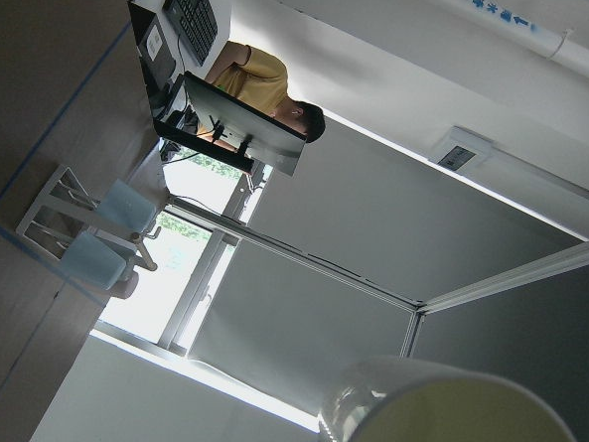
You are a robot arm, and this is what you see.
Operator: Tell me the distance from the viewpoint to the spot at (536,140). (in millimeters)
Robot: Around 2410 mm.
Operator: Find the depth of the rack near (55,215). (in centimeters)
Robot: I'd estimate 81.3 cm.
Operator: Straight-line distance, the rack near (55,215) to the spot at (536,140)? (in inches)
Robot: Roughly 92.8 in.
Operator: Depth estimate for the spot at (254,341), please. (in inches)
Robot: Approximately 101.2 in.
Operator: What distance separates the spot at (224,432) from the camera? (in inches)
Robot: Around 93.0 in.
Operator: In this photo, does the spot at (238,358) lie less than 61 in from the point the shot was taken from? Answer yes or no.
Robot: No.
